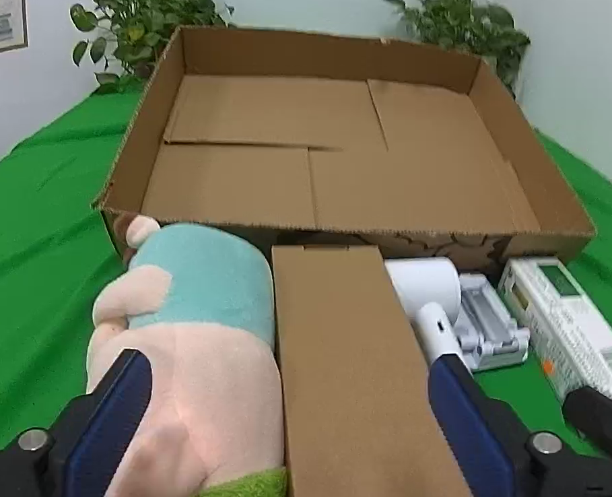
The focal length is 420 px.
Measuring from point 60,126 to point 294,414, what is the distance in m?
0.75

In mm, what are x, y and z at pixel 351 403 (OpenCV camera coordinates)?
(21, 69, 175)

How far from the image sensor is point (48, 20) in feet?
3.59

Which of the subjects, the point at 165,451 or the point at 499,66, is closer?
the point at 165,451

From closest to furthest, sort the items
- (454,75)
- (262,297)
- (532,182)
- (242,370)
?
(242,370) → (262,297) → (532,182) → (454,75)

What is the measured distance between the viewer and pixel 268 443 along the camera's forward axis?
6.11 inches

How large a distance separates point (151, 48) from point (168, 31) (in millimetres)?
80

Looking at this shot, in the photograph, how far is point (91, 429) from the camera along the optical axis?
0.239 feet

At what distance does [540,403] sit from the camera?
9.75 inches

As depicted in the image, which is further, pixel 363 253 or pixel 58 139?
pixel 58 139

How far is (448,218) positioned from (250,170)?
20.6 centimetres

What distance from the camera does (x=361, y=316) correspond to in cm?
22.4

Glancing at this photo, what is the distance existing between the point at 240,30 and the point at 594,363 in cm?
52.9

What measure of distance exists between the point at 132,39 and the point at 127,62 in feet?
0.26

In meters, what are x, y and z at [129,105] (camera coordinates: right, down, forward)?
(-0.375, -0.305, 0.787)

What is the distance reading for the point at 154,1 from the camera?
0.94 m

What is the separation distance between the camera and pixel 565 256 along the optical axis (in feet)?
1.11

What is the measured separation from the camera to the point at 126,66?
2.935ft

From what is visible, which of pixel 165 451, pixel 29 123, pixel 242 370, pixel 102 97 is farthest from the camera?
pixel 29 123

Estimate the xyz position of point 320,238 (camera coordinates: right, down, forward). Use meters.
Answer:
(0.010, -0.007, 0.289)

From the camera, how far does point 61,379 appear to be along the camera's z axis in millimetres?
234

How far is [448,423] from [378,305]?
0.14 metres

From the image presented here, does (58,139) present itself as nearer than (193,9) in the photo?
Yes
